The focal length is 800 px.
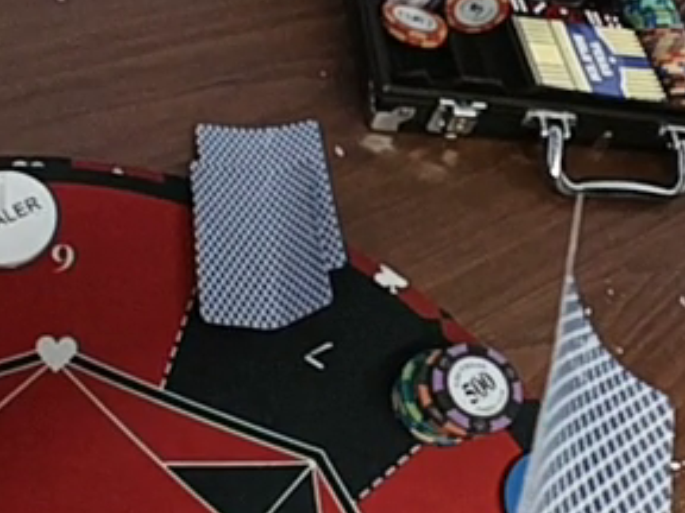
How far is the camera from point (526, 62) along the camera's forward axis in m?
0.453

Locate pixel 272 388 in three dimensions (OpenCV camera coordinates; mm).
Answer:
(-30, 54, 327)

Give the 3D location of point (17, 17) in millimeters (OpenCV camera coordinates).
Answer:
(-179, -122, 397)

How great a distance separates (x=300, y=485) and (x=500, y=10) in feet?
0.999

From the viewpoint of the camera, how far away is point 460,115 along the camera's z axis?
404mm

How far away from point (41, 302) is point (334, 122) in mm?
179

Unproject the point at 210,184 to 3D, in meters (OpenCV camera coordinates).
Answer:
(-0.061, -0.033, 0.368)

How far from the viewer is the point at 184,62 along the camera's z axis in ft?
1.349

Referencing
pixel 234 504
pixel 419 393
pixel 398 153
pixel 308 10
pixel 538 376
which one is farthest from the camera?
pixel 308 10

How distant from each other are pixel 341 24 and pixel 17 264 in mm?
238

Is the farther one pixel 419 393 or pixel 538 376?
pixel 538 376

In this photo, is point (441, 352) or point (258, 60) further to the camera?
point (258, 60)

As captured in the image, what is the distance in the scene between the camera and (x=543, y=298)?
392 millimetres

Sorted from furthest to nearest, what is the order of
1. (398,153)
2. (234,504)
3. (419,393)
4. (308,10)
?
1. (308,10)
2. (398,153)
3. (419,393)
4. (234,504)

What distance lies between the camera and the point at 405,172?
41.1cm

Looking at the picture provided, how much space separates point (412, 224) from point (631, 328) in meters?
0.127

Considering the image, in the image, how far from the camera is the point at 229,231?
1.170 ft

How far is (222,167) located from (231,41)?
0.300 ft

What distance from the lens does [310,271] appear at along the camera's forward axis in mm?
343

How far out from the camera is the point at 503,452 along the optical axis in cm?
33.7

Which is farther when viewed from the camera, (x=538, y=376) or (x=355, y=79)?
(x=355, y=79)

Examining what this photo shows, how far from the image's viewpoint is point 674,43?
0.480 meters

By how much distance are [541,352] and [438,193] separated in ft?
0.321
